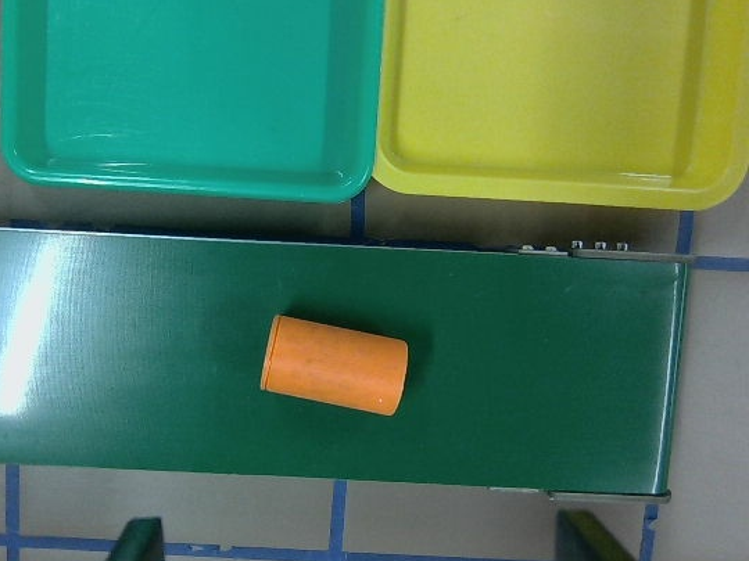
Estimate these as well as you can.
approach-axis distance from fingertips to the plain orange cylinder at (315,362): 8.5 in
the plain orange cylinder at (315,362) left/right from fingers: Left: 0.3 in
